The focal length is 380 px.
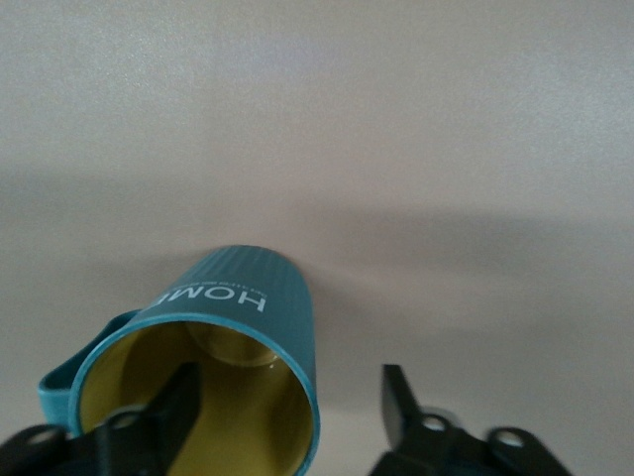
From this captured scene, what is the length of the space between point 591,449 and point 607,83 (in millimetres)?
217

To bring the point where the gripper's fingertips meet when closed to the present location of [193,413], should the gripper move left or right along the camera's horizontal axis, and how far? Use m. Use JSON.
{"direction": "left", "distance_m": 0.038}

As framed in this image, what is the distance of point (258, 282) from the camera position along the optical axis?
16.0cm

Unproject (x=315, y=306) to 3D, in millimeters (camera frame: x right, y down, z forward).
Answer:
(-2, 38, 217)

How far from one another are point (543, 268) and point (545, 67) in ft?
0.339

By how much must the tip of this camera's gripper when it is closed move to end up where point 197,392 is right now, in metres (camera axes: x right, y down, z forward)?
(-0.038, 0.001, -0.011)

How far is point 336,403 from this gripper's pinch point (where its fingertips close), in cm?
8.2

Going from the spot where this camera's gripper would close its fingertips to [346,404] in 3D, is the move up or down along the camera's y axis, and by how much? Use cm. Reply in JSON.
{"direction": "down", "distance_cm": 4.0}

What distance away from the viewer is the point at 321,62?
186 mm

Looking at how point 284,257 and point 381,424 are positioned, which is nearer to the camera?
point 284,257

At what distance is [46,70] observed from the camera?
7.41 inches

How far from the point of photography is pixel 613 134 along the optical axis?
192 mm

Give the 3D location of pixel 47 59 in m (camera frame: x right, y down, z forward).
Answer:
(-0.134, -0.089, 0.187)

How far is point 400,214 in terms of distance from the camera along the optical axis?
0.668 feet

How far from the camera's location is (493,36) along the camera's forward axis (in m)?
0.182

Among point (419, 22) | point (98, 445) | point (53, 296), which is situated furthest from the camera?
point (53, 296)

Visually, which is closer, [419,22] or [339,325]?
[419,22]

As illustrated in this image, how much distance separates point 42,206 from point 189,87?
104 mm

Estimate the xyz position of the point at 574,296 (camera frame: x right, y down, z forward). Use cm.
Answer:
(14.3, 3.2, 21.4)

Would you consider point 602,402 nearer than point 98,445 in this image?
No

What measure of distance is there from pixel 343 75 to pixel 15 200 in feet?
0.610

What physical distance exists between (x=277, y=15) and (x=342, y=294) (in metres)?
0.145

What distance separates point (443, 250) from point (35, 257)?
22.6 cm

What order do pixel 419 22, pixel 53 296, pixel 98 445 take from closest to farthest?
pixel 98 445 < pixel 419 22 < pixel 53 296

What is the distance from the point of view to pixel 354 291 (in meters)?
0.215

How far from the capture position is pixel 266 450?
0.161 meters

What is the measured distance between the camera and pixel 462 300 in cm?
21.5
